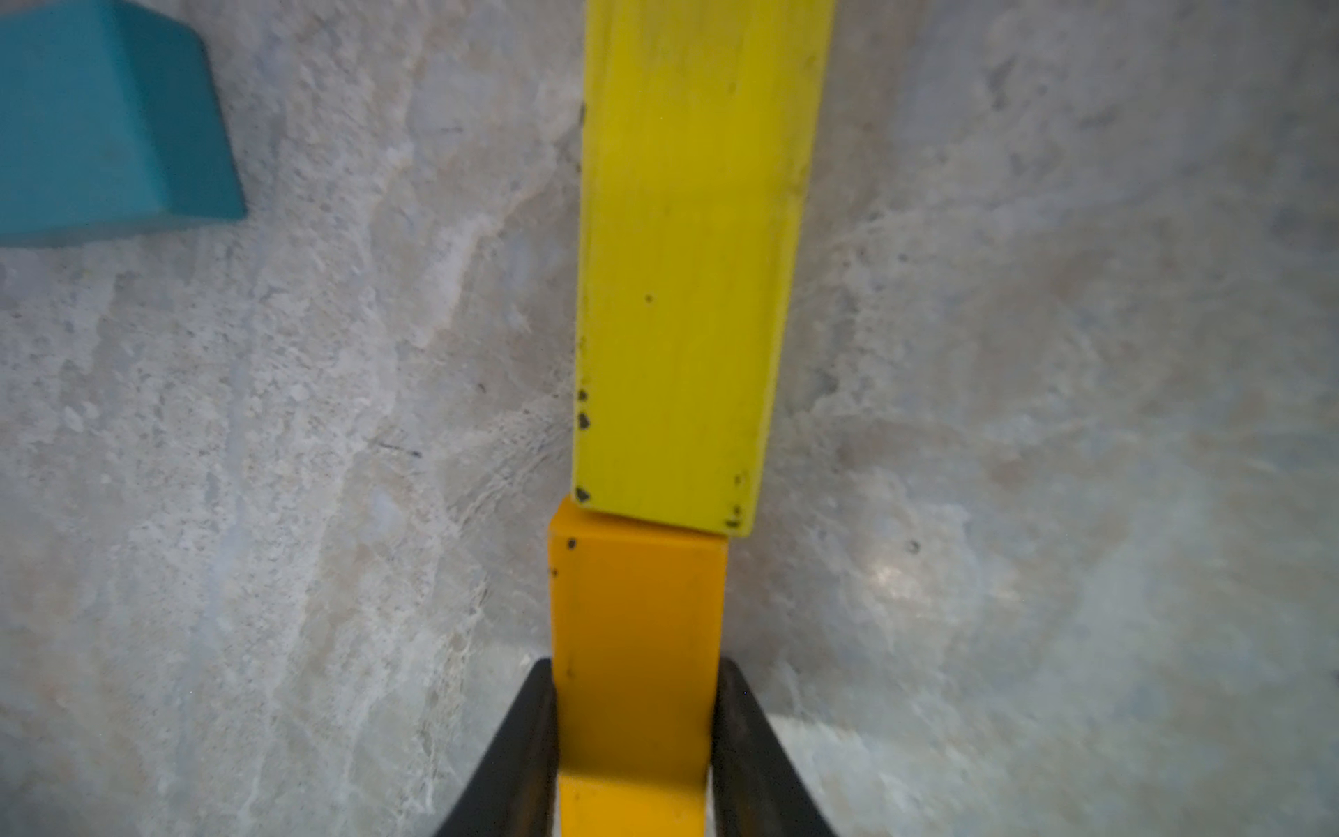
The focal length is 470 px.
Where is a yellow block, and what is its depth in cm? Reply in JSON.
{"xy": [704, 74], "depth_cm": 5.6}
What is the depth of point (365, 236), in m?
0.09
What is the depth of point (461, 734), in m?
0.12
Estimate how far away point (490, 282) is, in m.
0.08
